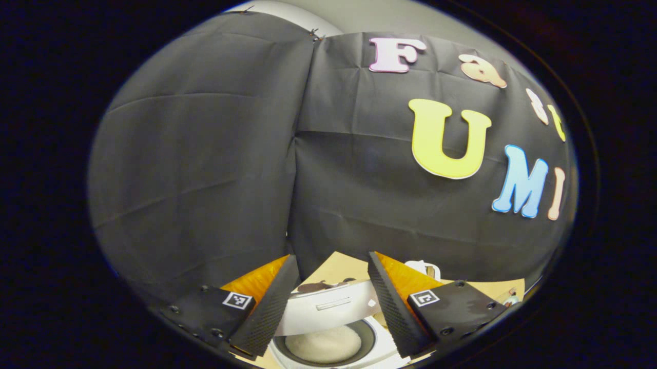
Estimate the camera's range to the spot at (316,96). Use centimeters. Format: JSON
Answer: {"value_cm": 69.2}
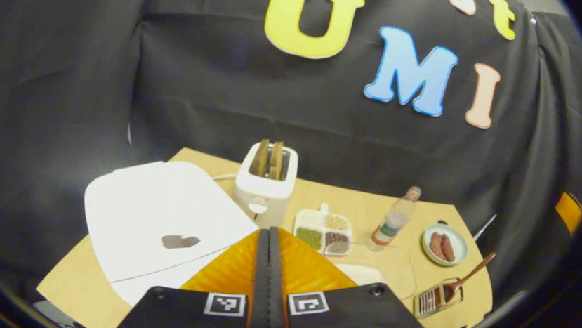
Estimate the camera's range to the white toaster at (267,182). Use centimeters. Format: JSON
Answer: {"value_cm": 50.9}
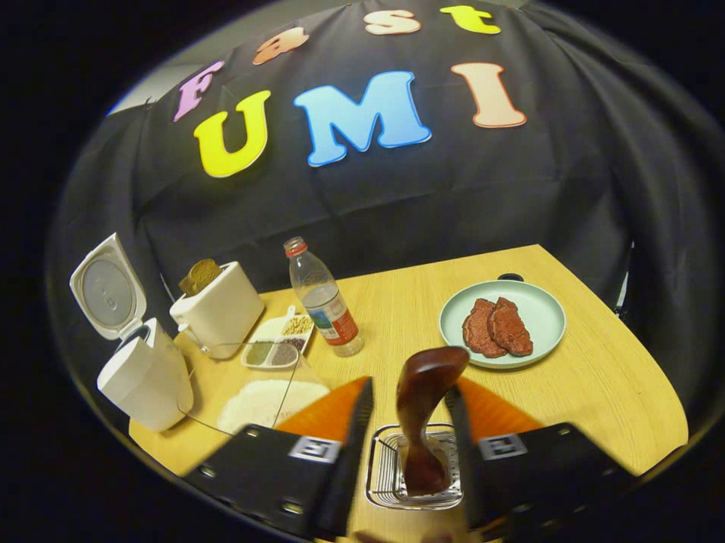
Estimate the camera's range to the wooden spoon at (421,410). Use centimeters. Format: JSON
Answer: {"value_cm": 10.3}
